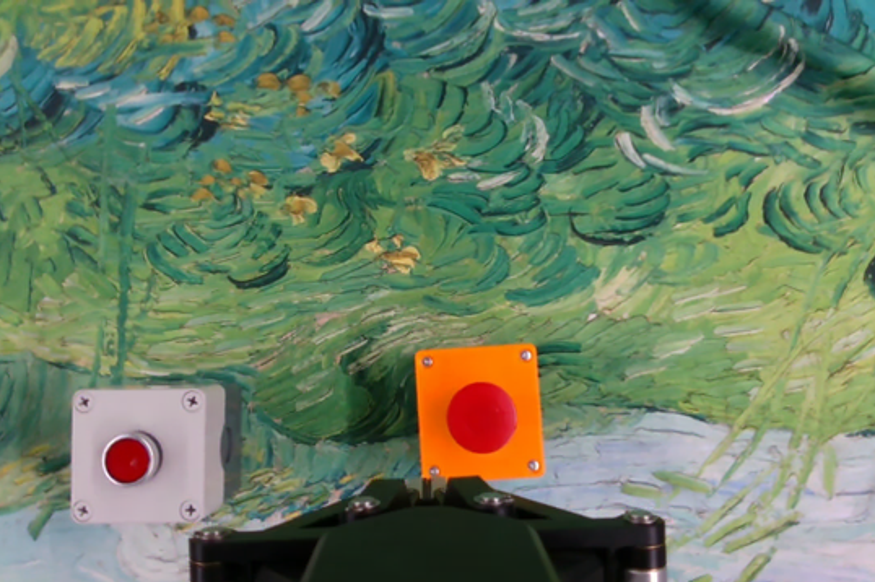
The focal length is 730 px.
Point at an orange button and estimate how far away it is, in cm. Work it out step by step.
Pixel: (478, 413)
Edges: (419, 417), (541, 410)
Span in pixels = sqrt((541 - 419)^2 + (417 - 410)^2) = 122 px
Actual span ≈ 7.1 cm
Distance = focal length * actual span / span in pixels = 730 * 7.1 / 122 = 42.5 cm
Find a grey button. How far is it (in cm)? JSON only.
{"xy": [147, 456], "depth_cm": 40.1}
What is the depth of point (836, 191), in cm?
50.3
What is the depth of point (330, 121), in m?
0.506
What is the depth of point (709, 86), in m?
0.507
